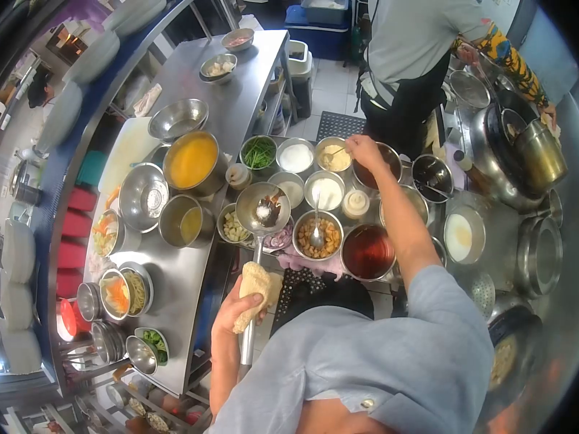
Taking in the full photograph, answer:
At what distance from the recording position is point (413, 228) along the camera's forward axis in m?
0.383

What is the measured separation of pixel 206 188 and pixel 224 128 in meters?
0.280

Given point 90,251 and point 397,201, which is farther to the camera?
point 90,251

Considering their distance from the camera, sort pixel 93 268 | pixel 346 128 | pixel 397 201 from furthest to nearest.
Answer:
pixel 346 128, pixel 93 268, pixel 397 201

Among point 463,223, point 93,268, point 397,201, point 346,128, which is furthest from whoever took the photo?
point 346,128

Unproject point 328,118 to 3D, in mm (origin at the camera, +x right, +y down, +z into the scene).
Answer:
(305, -748, 1551)

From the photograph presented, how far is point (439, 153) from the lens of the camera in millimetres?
668

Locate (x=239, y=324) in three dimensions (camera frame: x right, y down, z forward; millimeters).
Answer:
(-93, 208, 384)

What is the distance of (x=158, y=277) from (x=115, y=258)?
28.3 cm

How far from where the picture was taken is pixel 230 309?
1.286 ft

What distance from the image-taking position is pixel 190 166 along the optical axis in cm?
61.3

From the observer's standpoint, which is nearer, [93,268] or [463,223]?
[463,223]

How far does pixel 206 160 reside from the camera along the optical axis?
0.617 meters

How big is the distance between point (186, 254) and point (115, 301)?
0.320 m

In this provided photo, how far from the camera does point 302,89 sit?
1251mm

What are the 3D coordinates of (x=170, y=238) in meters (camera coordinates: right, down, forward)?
(-0.367, 0.067, 0.617)

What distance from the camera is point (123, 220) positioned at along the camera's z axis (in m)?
0.599

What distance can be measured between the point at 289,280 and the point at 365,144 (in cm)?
104.7

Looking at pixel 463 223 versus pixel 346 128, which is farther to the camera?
pixel 346 128

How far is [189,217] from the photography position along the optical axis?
26.24 inches

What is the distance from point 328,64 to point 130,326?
2221 millimetres

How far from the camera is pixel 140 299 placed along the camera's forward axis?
57.7cm

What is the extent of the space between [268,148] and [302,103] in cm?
86.8
